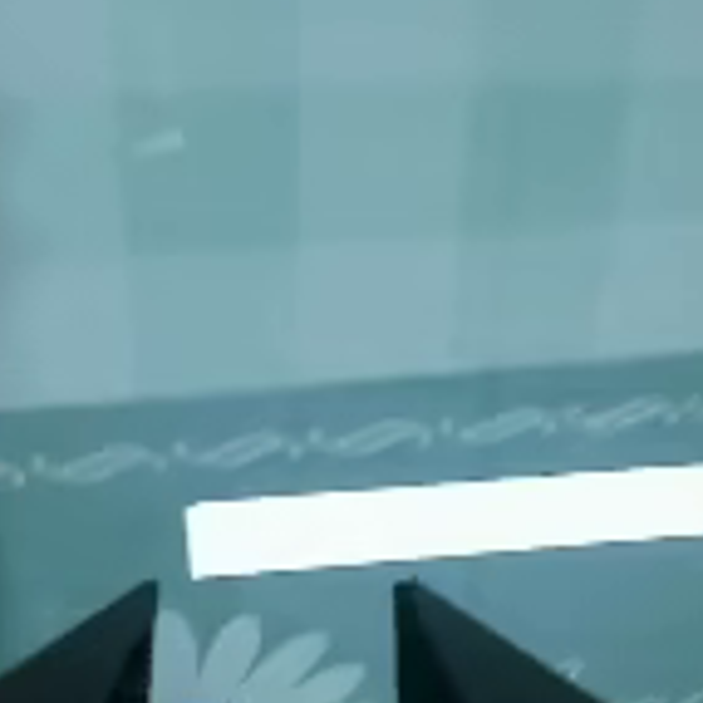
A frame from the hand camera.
Which one is less deep in the scene, the point at (x=612, y=533) or the point at (x=263, y=410)? Use a full sentence.

Measured from the camera, the closer of the point at (x=612, y=533) and the point at (x=263, y=410) is the point at (x=263, y=410).

Which one is less deep in the scene, the point at (x=36, y=287) or the point at (x=46, y=690)? Use a full sentence.

Measured from the camera, the closer of the point at (x=36, y=287) and the point at (x=46, y=690) is the point at (x=46, y=690).

how far away is the point at (x=439, y=454) from the camera in this shot
Use a full sentence.

The point at (x=439, y=454) appears at a camera distance of 30.9 centimeters.

Please tell me the depth of the point at (x=263, y=700) as seen from the camera. Use a full sentence.

The camera sees the point at (x=263, y=700) at a depth of 33.7 centimeters.

